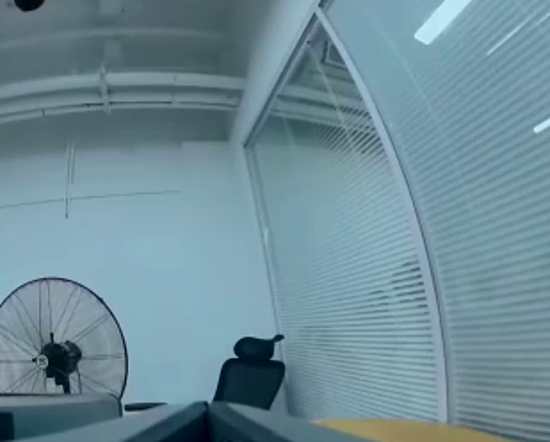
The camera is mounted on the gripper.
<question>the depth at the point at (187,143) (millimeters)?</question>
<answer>2190</answer>
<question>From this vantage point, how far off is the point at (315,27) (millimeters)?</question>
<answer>1229</answer>
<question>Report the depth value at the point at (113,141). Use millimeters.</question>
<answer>1947</answer>
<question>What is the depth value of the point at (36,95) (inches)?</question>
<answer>54.0</answer>
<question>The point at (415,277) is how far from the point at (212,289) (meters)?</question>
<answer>1.312</answer>
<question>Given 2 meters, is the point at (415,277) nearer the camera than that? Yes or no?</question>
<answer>Yes.</answer>
